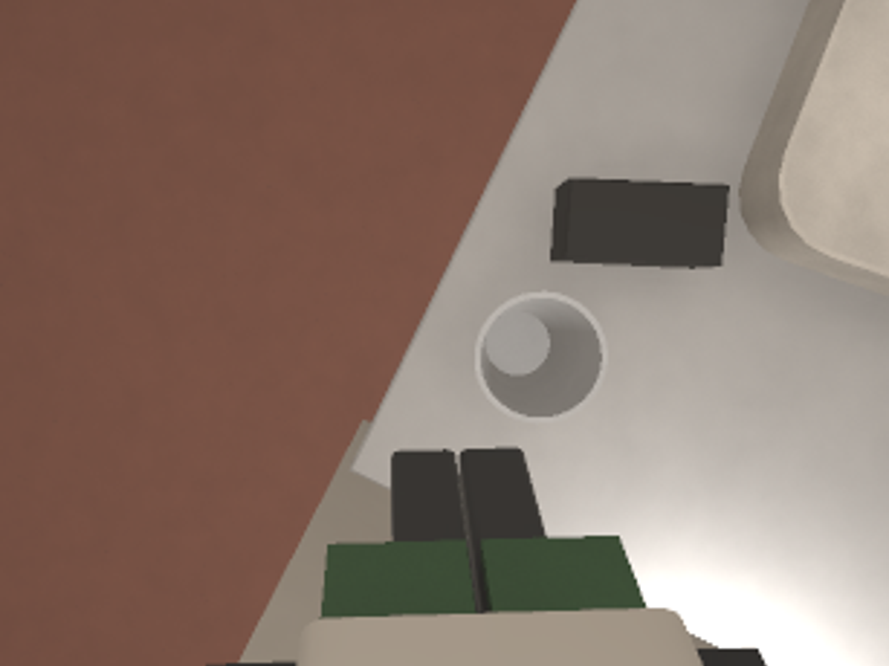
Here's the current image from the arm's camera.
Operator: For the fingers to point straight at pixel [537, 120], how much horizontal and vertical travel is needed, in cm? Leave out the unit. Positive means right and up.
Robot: (+7.8, +0.8)
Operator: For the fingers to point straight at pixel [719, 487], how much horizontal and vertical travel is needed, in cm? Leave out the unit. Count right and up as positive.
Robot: (+19.5, -19.6)
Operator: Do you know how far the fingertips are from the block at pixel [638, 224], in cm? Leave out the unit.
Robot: 27.7
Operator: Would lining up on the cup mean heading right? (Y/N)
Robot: Y
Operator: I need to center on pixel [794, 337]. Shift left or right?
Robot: right
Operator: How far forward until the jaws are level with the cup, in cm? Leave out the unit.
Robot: 25.2
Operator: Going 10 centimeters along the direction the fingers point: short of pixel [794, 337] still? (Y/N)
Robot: Y
